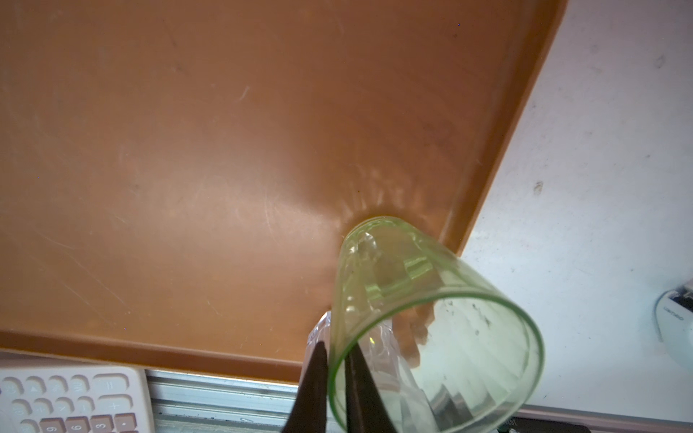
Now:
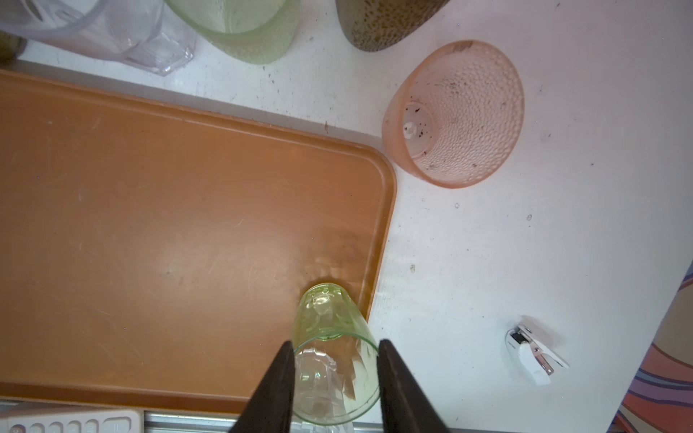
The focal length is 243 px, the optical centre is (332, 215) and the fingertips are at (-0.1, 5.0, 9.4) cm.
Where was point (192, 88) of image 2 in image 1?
out of view
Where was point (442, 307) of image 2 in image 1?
[570, 253]
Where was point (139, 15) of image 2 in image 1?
out of view
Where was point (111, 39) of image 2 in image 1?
out of view
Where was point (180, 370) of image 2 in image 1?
[180, 324]
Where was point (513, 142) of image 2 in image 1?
out of view
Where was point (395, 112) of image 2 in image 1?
out of view
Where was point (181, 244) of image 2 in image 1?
[150, 138]
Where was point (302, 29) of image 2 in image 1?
out of view
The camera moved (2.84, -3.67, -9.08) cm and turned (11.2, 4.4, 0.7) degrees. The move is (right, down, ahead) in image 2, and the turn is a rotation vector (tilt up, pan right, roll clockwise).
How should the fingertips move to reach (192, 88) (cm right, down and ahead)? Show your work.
Same point in image 1: out of view, so can't triangulate
Depth ≈ 19.1 cm
Right of the camera ≈ -11.0 cm
Down from the camera ≈ -9.4 cm
From the fingertips = (right, down, depth) − fingertips = (-11.0, -9.4, 19.1) − (-0.1, 5.0, 9.4) = (-10.9, -14.4, 9.7) cm
Would the fingertips close on that exact spot? no
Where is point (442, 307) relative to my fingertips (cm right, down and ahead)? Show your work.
Same point in image 1: (570, 253)
Lens distortion: small
Without the rotation = (570, 253) rotated by (-11.2, -4.4, -0.7) degrees = (547, 297)
Shift in x = 547 − 442 = 105 px
Pixels from centre = 547 − 332 = 215 px
Depth = (focal length × move right − pixels from centre × move ahead) ÷ shift = (243 × 2.84 − 215 × (-9.08)) ÷ 105 = (690.12 − (-1952.2)) ÷ 105 = 2642.32 ÷ 105 = 25.2 cm
Right of the camera ≈ 11.4 cm
Down from the camera ≈ 8.9 cm
From the fingertips = (right, down, depth) − fingertips = (11.4, 8.9, 25.2) − (-0.1, 5.0, 9.4) = (11.5, 3.9, 15.8) cm
Would the fingertips close on that exact spot? no
